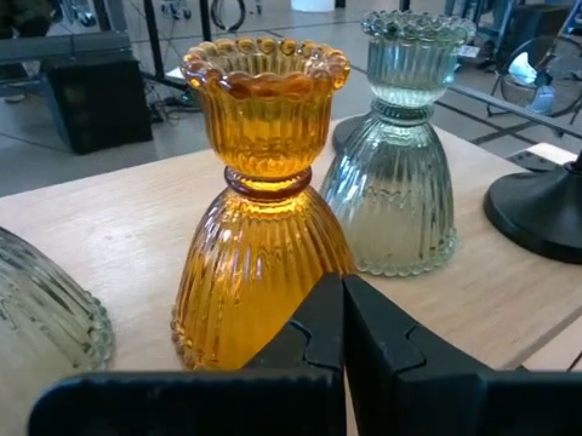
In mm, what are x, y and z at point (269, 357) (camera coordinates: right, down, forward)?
(-3, 22, 62)

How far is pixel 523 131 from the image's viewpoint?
2819 mm

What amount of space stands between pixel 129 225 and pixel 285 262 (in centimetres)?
10.7

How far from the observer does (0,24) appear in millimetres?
2506

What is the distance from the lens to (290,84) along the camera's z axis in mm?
85

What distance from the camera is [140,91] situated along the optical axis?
8.196 feet

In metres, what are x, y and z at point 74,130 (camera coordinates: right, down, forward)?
(-1.312, -0.533, 2.420)

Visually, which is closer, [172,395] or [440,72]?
[172,395]

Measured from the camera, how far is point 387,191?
6.08 inches

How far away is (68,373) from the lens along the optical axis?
114 millimetres

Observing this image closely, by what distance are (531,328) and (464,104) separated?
11.210 feet

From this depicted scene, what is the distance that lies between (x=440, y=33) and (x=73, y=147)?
108.28 inches

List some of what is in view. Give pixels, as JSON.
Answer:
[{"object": "amber glass holder", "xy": [263, 218]}]

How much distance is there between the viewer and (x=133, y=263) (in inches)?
6.65

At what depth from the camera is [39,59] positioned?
2.320 m

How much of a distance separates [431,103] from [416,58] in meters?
0.020

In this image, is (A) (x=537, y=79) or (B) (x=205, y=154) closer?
(B) (x=205, y=154)

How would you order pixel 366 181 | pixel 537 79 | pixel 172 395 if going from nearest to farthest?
pixel 172 395
pixel 366 181
pixel 537 79
